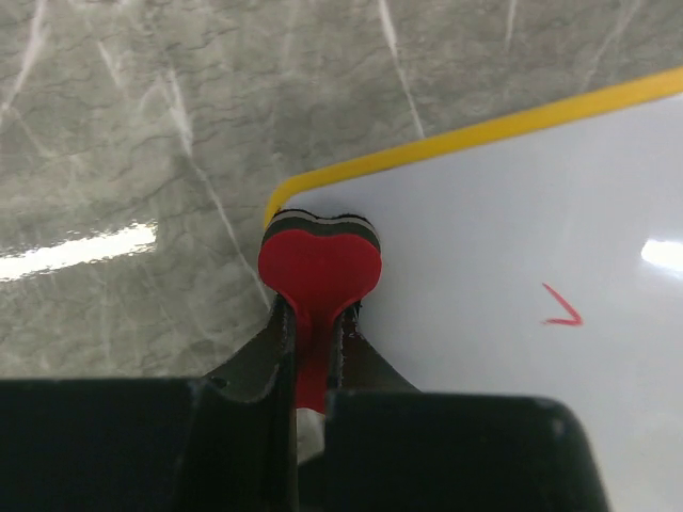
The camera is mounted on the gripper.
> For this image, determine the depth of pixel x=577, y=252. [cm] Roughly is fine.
Estimated at 14 cm.
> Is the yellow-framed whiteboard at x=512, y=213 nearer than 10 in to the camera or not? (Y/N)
Y
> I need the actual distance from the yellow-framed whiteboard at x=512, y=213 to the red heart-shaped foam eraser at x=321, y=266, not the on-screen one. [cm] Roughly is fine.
Estimated: 7 cm.
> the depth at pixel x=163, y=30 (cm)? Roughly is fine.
Roughly 16 cm.
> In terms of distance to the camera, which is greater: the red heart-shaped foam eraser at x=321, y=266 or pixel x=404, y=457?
The red heart-shaped foam eraser at x=321, y=266, I'd say.
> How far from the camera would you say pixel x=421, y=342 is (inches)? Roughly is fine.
The depth is 6 in.
